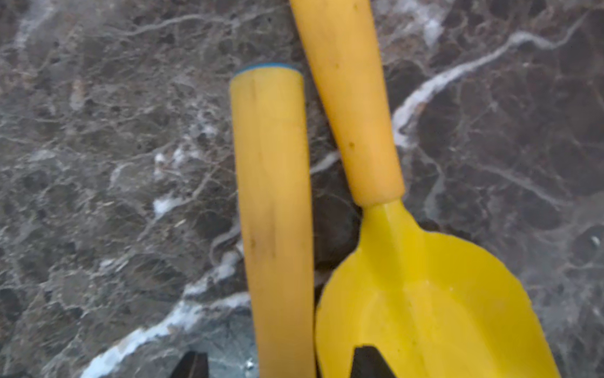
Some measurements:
> Distance of the spot at pixel (51, 61) relative to the spot at pixel (381, 253) in cm?
around 14.8 centimetres
> For this image, determine the depth of the spot at pixel (162, 266). (in cm)
around 14.1 centimetres
> I'd like the distance from the camera to the spot at pixel (379, 292). (in cm)
around 12.8 centimetres
> what depth is the spot at pixel (380, 106) at
(in cm)
around 12.1 centimetres
> For my depth test, please say which of the spot at pixel (272, 206) and the spot at pixel (51, 61) is the farther object.
the spot at pixel (51, 61)
> What's the camera's distance to the spot at pixel (306, 309) in cm?
around 12.1 centimetres
> Can you tell if the spot at pixel (381, 253) is more than 6 centimetres away from the camera?
yes
